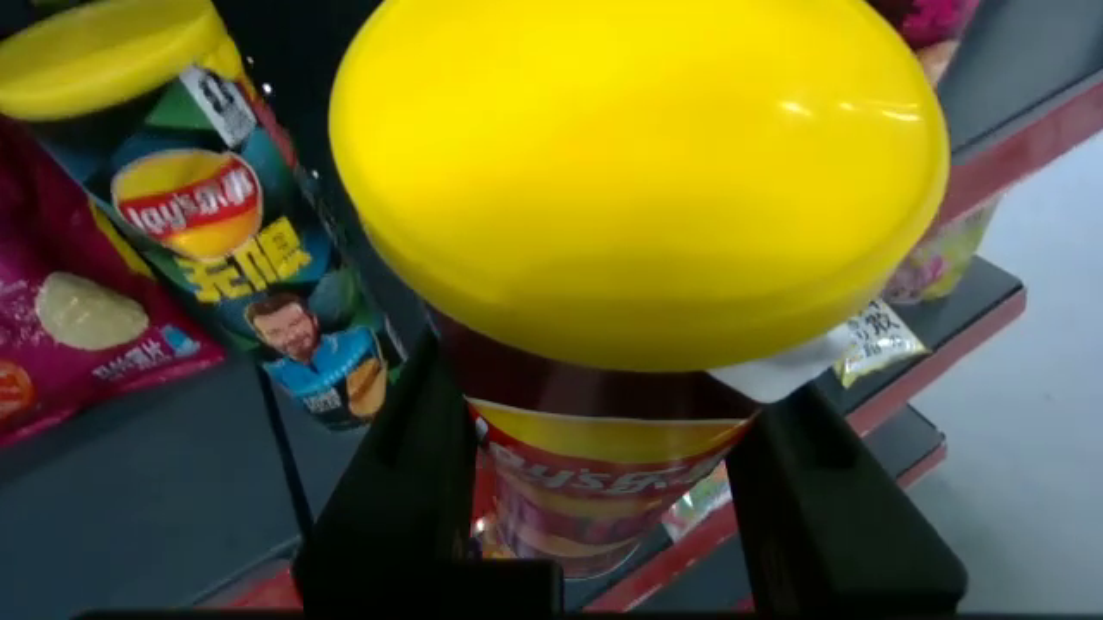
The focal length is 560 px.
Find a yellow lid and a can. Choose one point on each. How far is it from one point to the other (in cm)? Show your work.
Yellow lid: pixel (641, 169), depth ~ 5.8 cm
Can: pixel (135, 100), depth ~ 15.9 cm
Offset in the image plane ~ 13.9 cm
Depth offset = 15.9 - 5.8 = 10.1 cm
Distance = sqrt(offset in the image plane**2 + depth offset**2) = sqrt(13.9**2 + 10.1**2) = 17.2 cm
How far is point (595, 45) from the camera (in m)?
0.064
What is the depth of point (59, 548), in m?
0.294
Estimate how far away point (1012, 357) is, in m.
1.245
